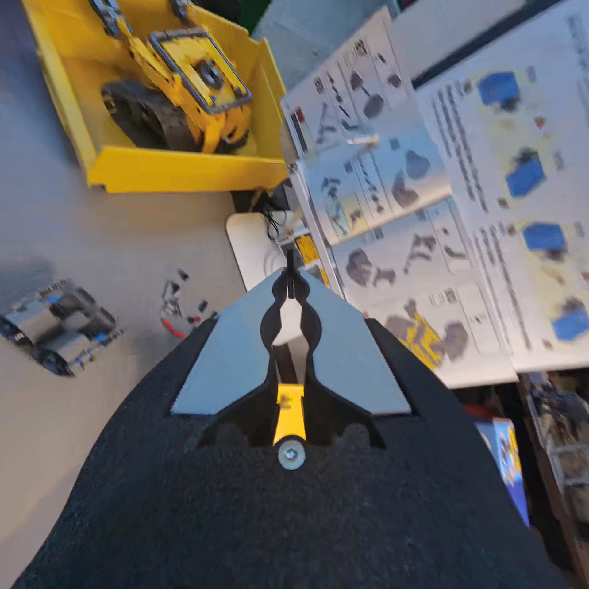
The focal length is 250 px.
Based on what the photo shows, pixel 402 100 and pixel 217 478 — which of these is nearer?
pixel 217 478

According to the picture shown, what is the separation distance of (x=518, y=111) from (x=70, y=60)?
0.511m

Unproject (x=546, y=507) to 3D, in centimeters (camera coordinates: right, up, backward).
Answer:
(129.6, -109.4, -126.9)

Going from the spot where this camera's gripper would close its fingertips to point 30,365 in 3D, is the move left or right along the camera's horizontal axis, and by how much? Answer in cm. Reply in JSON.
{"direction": "left", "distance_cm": 26.2}

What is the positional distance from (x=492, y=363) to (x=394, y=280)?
0.123m

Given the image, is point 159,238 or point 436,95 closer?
point 436,95

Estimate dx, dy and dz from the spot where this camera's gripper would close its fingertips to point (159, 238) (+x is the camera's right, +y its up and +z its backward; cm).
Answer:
(-18.6, 6.2, -18.7)

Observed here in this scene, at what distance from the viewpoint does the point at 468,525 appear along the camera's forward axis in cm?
4.2

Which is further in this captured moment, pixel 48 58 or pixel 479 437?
pixel 48 58

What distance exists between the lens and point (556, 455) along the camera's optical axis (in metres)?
1.207

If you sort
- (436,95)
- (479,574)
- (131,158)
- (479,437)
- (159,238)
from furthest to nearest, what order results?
(159,238) > (131,158) > (436,95) > (479,437) > (479,574)

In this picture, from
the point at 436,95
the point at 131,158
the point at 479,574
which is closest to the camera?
the point at 479,574

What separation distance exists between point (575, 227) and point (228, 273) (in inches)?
15.16

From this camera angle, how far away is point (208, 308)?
0.358 m

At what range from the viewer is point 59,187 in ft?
0.942

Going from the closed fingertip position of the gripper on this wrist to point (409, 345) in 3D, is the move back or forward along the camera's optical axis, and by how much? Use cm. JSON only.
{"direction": "forward", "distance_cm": 11.8}

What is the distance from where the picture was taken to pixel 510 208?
22.1 centimetres

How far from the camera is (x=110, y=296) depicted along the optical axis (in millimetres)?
295

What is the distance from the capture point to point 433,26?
0.224 m

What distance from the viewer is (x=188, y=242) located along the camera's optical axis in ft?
1.187

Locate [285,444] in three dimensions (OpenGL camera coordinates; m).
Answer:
(-0.002, -0.034, -0.056)

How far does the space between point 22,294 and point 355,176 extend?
14.31 inches

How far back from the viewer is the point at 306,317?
105 millimetres

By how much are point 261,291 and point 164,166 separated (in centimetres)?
26.6

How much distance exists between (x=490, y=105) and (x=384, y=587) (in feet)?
1.041

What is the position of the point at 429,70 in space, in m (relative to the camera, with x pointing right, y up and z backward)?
(0.125, 0.209, -0.230)

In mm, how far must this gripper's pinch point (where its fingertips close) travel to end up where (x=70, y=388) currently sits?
281
